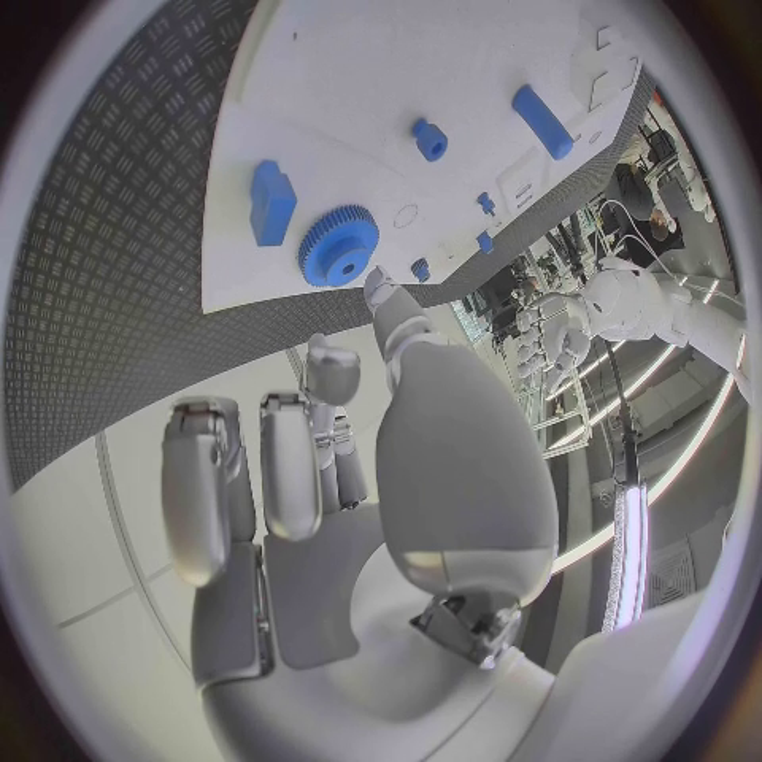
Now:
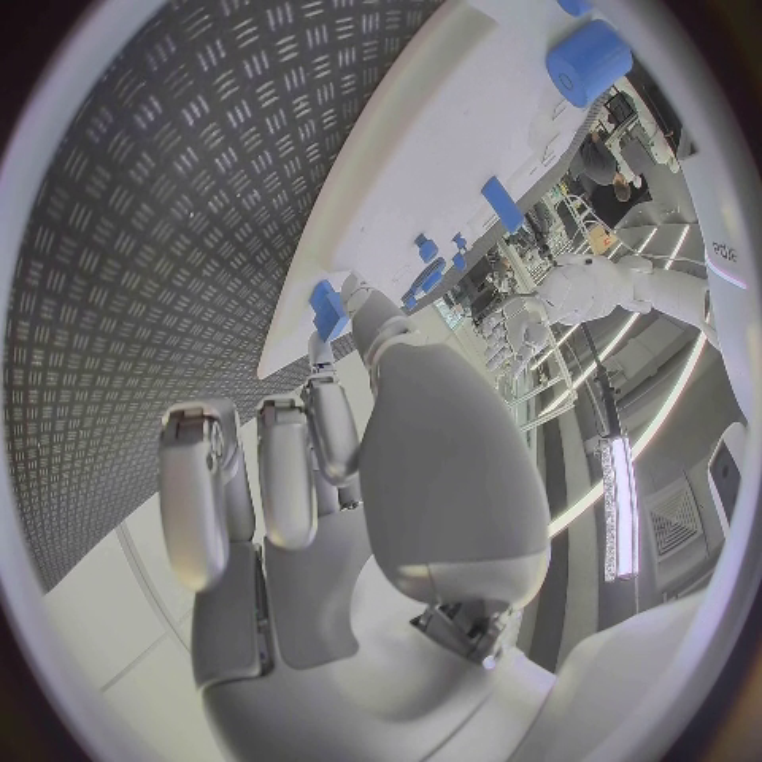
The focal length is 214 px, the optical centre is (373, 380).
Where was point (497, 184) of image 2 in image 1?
[534, 95]
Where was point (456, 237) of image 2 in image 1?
[482, 196]
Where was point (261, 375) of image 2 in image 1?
[212, 303]
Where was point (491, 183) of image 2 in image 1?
[526, 93]
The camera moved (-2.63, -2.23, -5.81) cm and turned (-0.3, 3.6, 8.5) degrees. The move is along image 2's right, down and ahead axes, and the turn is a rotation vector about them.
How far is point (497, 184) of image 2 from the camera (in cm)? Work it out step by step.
In image 1: (534, 95)
Lens distortion: too large to triangulate
Estimated depth: about 11.8 cm
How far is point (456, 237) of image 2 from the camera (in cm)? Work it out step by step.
In image 1: (482, 196)
Lens distortion: too large to triangulate
Estimated depth: about 23.9 cm
